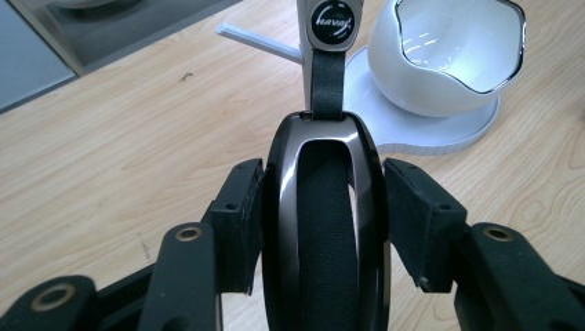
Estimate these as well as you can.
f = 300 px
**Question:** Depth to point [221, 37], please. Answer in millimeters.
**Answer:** It's about 422 mm away.

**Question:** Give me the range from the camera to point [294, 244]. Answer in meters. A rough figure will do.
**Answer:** 0.09 m from the camera.

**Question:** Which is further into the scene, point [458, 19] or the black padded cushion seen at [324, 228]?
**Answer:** Point [458, 19].

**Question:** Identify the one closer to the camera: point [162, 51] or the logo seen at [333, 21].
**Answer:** The logo seen at [333, 21] is the nearer one.

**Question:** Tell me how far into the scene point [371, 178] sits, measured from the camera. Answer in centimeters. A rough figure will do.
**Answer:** Somewhere near 10 cm.

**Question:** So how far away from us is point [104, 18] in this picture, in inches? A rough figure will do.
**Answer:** 60 in or so.

